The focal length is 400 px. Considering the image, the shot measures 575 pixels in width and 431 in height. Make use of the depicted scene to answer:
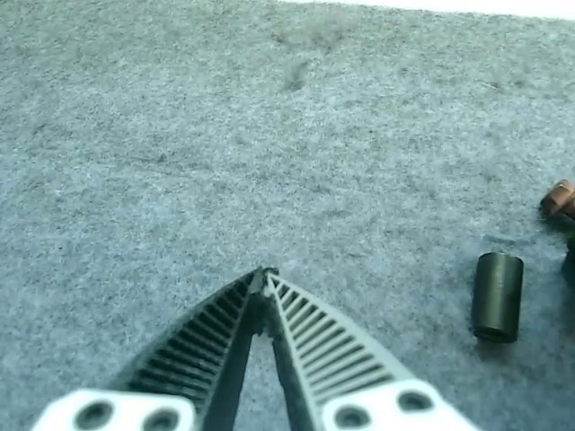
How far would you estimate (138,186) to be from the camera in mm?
229

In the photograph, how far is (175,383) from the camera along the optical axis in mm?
83

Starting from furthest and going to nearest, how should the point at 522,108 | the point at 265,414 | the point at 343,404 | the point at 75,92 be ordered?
the point at 75,92 > the point at 522,108 > the point at 265,414 > the point at 343,404

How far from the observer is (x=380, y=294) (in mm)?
186

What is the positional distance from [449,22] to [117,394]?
291 millimetres

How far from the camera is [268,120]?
24.4 cm

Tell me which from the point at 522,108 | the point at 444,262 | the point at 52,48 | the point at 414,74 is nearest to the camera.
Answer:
the point at 444,262

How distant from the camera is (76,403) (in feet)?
0.234

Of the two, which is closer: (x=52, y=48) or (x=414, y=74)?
(x=414, y=74)

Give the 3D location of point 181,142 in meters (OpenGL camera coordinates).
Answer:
(-0.063, 0.043, -0.241)

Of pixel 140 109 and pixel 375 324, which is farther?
pixel 140 109

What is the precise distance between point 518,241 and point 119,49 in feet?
0.925

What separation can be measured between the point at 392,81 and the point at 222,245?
0.145m

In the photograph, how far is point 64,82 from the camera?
278 mm

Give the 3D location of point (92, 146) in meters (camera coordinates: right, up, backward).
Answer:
(-0.118, 0.042, -0.246)

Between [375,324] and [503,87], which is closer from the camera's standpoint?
[375,324]

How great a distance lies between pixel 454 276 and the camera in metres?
0.187

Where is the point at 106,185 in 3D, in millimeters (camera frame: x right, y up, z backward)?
(-103, 17, -231)

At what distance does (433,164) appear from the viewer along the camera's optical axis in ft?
0.714

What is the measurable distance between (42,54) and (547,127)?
33.7 cm

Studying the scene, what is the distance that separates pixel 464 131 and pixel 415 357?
12.8cm

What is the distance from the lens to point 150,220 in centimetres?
21.7

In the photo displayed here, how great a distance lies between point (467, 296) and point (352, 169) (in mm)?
86
